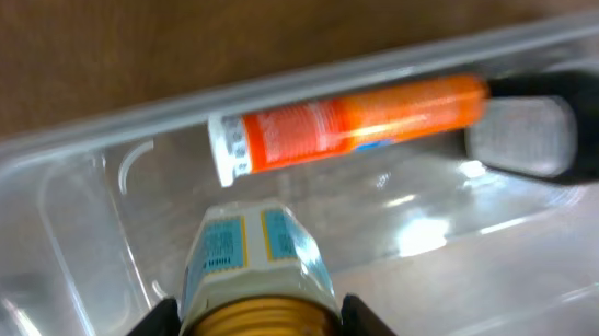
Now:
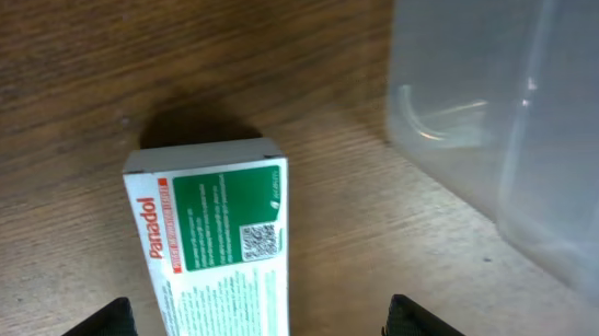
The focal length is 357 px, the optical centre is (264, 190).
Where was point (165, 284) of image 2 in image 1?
out of view
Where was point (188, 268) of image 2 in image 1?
out of view
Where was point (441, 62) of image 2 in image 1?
[167, 261]
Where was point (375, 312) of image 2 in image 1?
out of view
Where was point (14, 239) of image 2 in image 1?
out of view
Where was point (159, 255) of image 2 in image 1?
out of view
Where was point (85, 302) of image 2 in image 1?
out of view
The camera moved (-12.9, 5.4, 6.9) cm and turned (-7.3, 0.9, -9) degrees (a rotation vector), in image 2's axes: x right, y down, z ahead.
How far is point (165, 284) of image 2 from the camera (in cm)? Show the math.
In image 1: out of view, so can't triangulate
Depth by eye: about 11.8 cm
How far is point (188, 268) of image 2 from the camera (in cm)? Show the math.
In image 1: out of view, so can't triangulate
Depth by eye: about 11.7 cm
